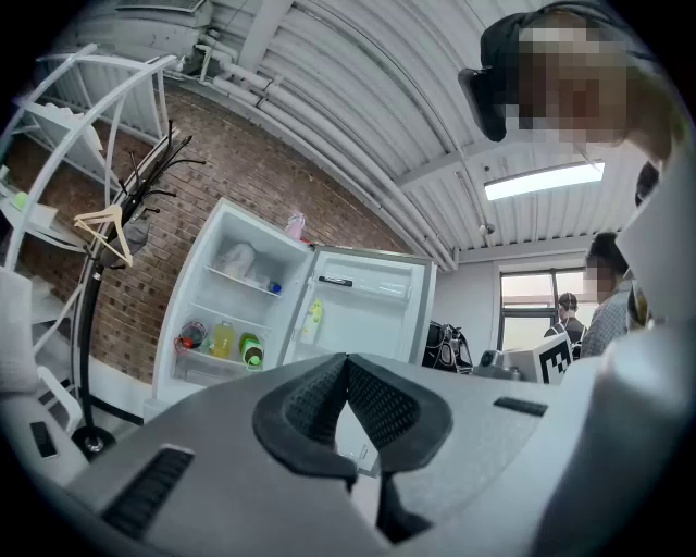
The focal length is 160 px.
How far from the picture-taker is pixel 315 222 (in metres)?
1.537

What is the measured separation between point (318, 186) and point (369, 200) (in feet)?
2.103

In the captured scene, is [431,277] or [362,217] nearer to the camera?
[431,277]

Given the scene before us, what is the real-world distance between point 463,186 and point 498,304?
197.2 centimetres

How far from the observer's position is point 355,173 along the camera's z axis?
152.6 centimetres

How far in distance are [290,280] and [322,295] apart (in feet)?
1.006

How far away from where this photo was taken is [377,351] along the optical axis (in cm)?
52.9

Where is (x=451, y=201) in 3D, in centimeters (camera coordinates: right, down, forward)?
(145.4, -107.8, 196.6)

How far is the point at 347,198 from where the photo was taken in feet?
5.935

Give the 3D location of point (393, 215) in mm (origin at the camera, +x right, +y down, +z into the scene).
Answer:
(595, -832, 2066)

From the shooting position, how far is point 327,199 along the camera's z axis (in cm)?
163.4

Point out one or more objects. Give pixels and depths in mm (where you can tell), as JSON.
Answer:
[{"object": "wooden hanger", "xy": [106, 226]}, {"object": "open fridge", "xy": [204, 309]}, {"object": "white bag", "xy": [235, 258], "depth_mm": 792}, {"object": "yellow bottle", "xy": [221, 339], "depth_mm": 661}, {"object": "fridge door", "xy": [370, 309], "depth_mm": 582}, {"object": "green bottle", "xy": [251, 351], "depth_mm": 710}]

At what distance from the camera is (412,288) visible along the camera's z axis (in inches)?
22.25

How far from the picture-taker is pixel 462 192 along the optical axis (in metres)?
1.765

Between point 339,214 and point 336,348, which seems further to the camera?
point 339,214

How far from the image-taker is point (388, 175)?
1857 millimetres

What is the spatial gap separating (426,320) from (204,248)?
2.951 feet

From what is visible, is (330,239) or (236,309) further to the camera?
(330,239)
